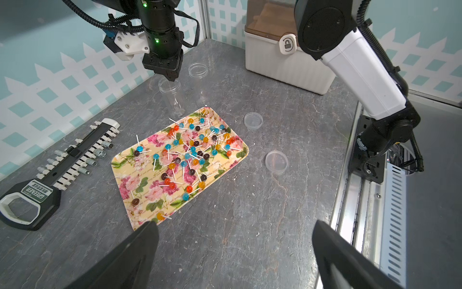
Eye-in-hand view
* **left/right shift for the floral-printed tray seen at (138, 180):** Left by 22.7 cm
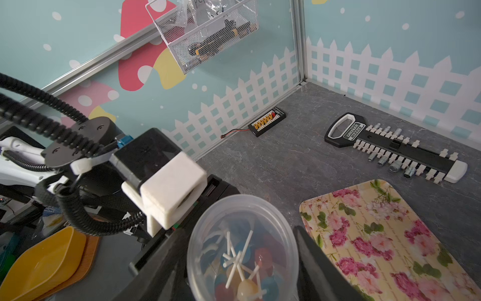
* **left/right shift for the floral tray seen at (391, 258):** Right by 29.9 cm
